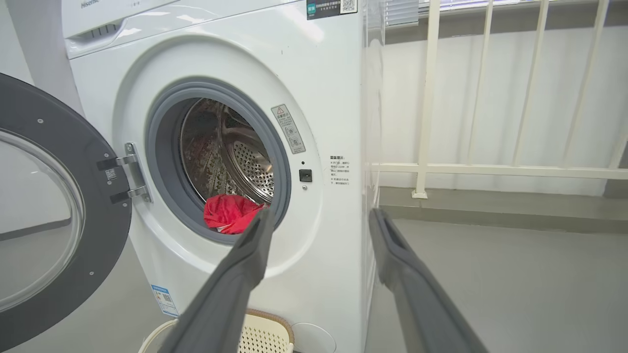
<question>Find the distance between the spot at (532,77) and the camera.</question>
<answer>93.2 centimeters</answer>
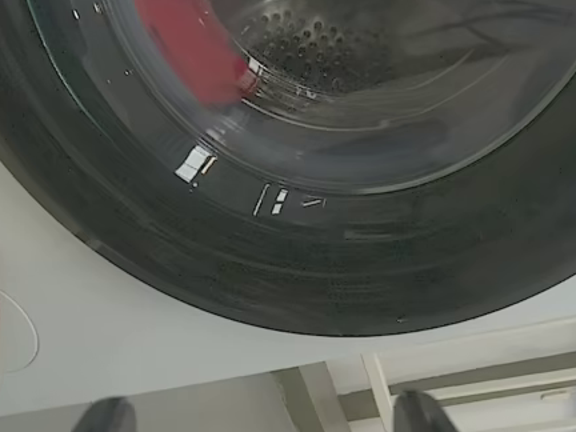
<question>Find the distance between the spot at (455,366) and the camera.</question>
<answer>178.3 centimeters</answer>
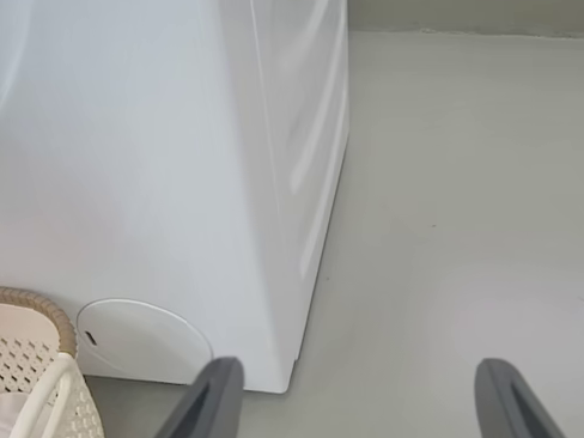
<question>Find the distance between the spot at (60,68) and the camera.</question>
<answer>32.3 centimeters</answer>
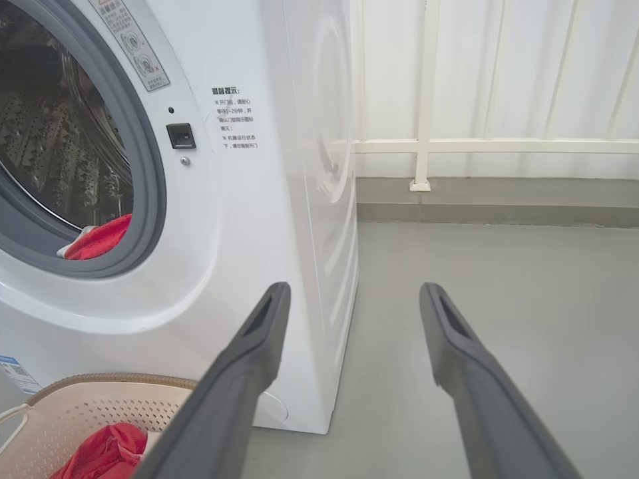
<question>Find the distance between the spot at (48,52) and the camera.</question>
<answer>61.7 centimeters</answer>
